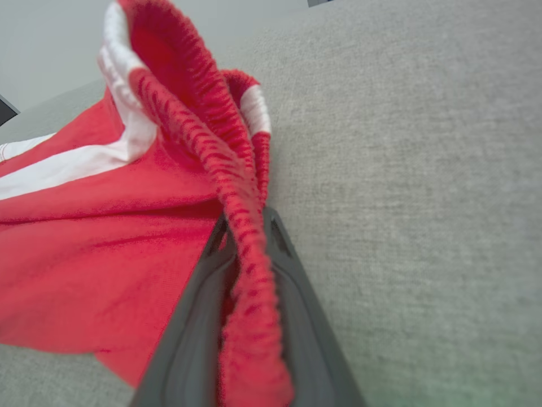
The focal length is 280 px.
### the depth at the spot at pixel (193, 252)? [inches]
~4.1 in

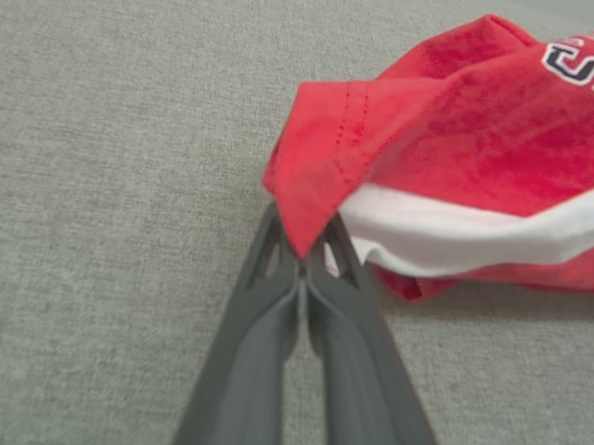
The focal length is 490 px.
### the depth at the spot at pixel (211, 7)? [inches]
~9.2 in

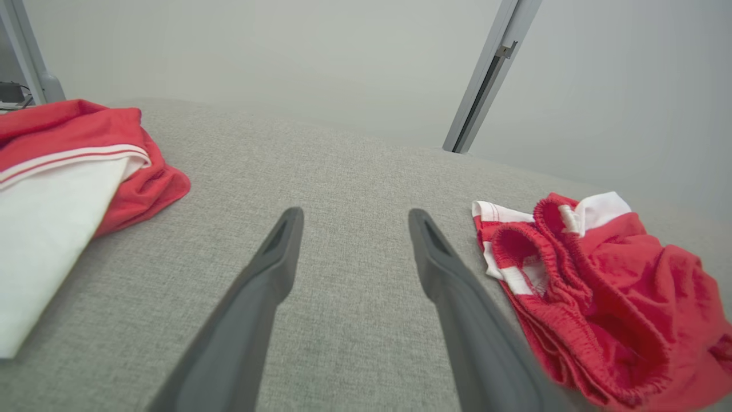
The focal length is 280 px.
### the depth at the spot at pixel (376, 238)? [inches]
~8.5 in

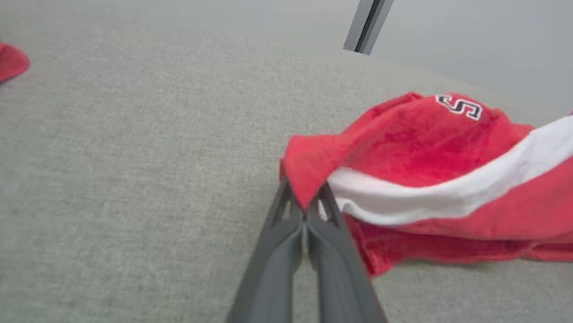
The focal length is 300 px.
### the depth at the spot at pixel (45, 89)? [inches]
~7.7 in

